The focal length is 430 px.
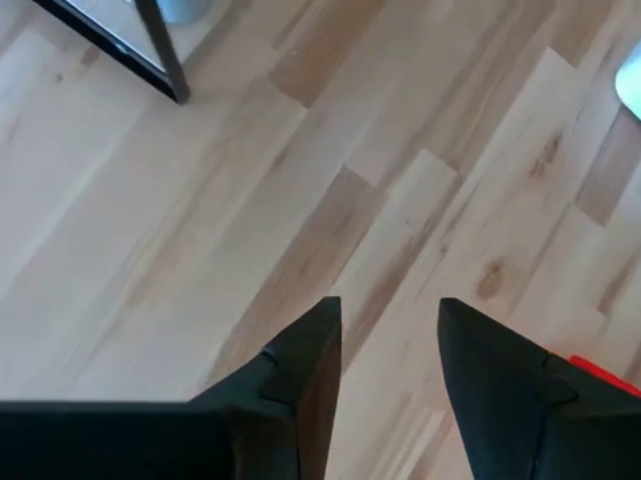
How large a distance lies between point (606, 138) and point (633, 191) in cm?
5.5

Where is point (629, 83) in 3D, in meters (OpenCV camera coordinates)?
(0.263, -0.134, 0.345)

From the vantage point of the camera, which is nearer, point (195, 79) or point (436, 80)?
point (195, 79)

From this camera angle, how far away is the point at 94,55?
0.31 metres

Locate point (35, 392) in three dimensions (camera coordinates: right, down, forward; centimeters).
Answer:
(-18.5, 10.0, 29.5)

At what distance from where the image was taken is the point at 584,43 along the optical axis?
0.36m

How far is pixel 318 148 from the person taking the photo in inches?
12.84

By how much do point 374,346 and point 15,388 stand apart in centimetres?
24.1

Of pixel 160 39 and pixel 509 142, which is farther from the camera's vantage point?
pixel 509 142

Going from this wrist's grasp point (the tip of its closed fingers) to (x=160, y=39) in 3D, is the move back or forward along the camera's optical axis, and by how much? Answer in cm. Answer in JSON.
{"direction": "forward", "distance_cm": 11.3}

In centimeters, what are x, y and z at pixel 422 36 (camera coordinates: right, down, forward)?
(8.2, -16.3, 34.1)

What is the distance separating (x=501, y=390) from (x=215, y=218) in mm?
269

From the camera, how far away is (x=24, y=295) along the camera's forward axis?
29.6cm

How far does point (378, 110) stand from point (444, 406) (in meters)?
0.24

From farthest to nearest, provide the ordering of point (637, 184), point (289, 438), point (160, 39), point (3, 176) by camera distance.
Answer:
point (637, 184)
point (3, 176)
point (160, 39)
point (289, 438)

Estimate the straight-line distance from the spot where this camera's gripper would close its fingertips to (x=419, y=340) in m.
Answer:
0.24

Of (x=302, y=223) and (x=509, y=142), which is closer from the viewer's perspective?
(x=302, y=223)

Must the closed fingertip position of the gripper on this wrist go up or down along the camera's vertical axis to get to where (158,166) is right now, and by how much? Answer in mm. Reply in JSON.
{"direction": "up", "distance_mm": 71}

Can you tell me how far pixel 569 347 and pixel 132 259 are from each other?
354 mm

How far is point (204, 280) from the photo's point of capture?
312mm

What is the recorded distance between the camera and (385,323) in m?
0.33

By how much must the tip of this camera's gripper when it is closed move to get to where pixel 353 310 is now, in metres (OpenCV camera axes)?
(0.005, 0.033, 0.219)

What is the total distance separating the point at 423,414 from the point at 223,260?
19.4cm

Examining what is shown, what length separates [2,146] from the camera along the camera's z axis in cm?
29.6

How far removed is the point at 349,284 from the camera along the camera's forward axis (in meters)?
0.33

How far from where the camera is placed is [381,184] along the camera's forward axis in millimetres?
332

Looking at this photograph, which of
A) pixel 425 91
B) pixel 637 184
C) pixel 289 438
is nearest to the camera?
pixel 289 438
